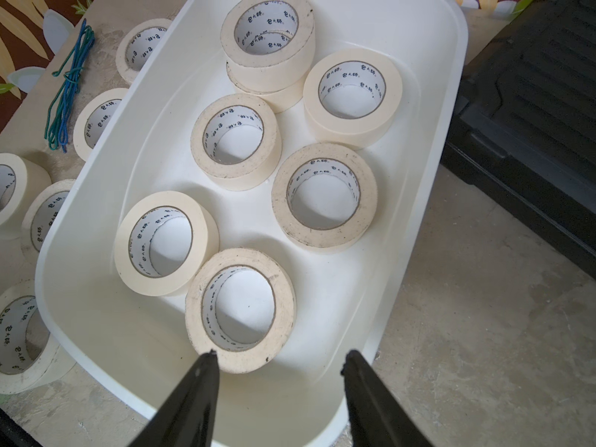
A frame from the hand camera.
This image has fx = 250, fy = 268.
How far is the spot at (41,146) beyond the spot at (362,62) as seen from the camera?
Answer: 5.6 centimetres
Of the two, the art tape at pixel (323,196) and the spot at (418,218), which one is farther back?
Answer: The art tape at pixel (323,196)
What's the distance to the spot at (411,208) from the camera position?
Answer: 22.2 centimetres
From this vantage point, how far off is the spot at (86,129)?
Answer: 33.9 centimetres
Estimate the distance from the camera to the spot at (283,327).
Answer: 24.7 centimetres
